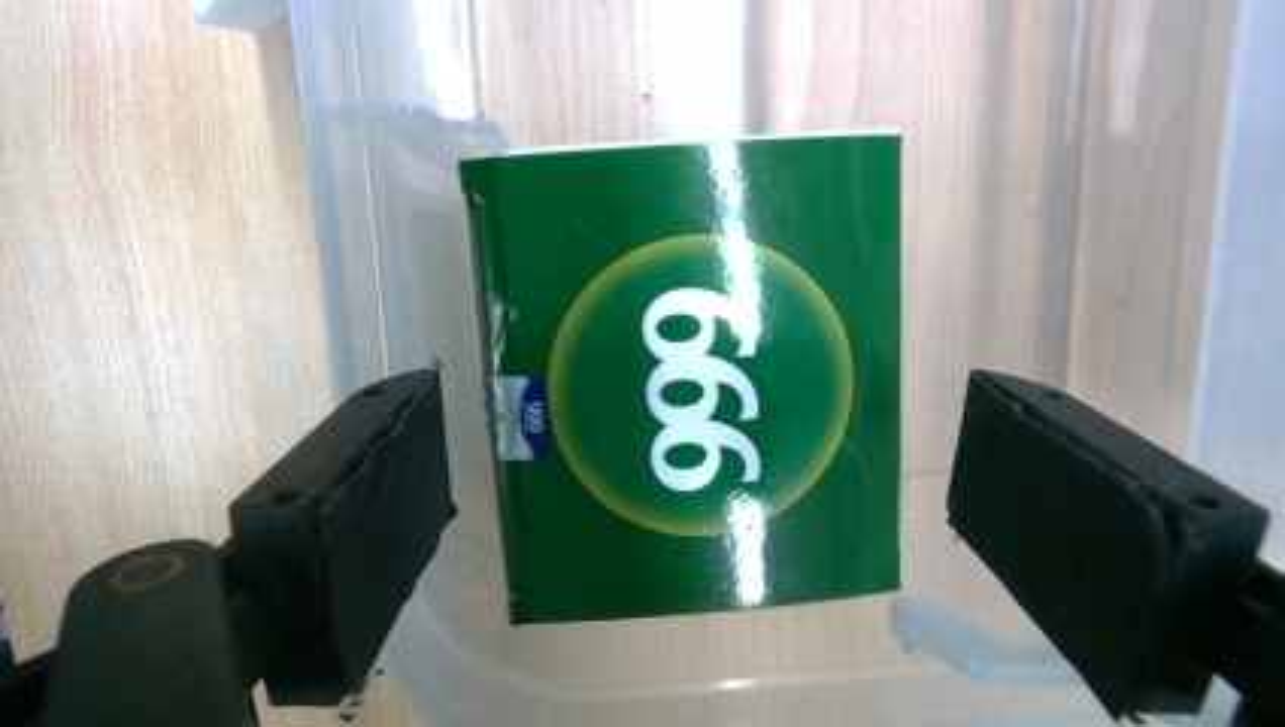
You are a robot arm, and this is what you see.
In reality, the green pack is 7.1 cm wide.
